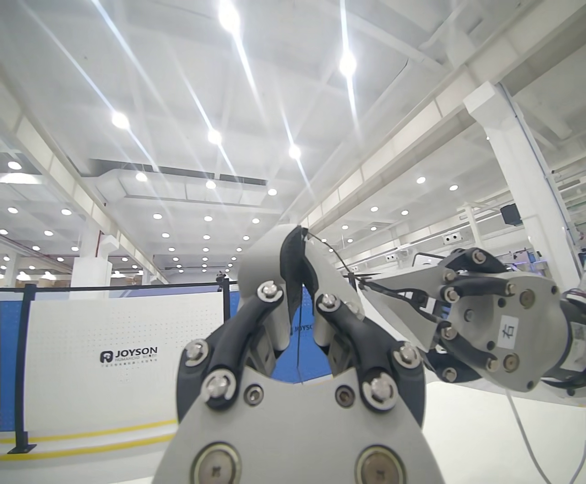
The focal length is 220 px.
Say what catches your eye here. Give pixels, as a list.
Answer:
- zip tie (338, 255)

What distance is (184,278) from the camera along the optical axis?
7.095 meters

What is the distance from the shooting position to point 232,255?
282.00 inches
